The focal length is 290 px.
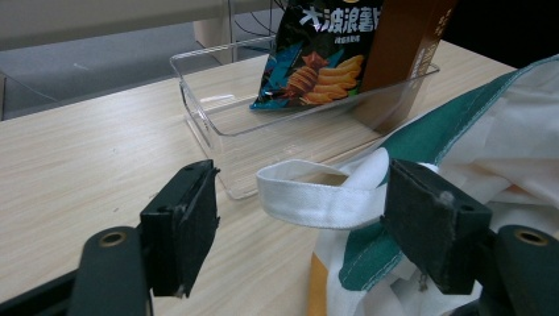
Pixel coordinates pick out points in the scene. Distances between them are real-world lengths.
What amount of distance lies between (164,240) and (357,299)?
0.283ft

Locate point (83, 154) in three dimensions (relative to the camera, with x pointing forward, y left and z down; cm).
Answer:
(30.1, 20.7, -0.4)

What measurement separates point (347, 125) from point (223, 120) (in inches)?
5.99

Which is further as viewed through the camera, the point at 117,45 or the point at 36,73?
the point at 117,45

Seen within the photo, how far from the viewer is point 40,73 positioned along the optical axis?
1.618 metres

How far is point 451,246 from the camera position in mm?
68

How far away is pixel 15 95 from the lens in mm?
1452

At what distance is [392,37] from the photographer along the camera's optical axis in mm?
279

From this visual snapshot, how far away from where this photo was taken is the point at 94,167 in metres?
0.289

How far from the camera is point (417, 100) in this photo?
0.330 m

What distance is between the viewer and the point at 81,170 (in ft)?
0.934

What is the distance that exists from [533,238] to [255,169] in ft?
0.685

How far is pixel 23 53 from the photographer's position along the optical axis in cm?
176.9

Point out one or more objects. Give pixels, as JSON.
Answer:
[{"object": "clear plastic rectangular tray", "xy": [218, 125]}]

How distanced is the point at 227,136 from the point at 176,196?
14.2cm

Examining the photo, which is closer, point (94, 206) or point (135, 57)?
point (94, 206)

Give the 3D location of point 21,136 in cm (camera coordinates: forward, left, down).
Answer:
(31.7, 28.7, -2.5)

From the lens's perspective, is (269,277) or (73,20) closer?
(269,277)
